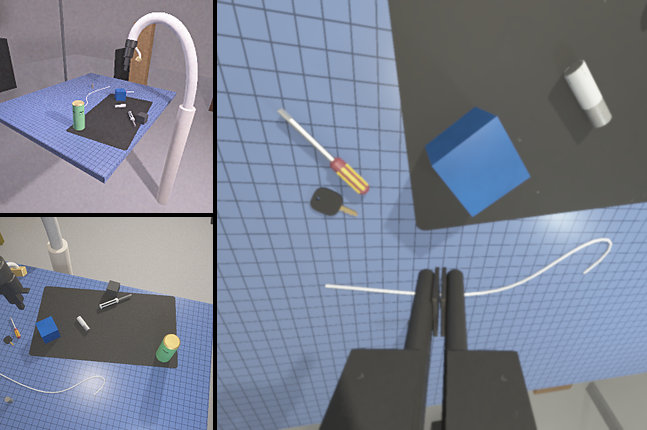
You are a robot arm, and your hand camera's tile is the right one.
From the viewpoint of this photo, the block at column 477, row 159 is 19cm away.
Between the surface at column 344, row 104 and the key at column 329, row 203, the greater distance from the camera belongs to the key at column 329, row 203.
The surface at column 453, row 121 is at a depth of 23cm.
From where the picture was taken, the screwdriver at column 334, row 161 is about 23cm away.
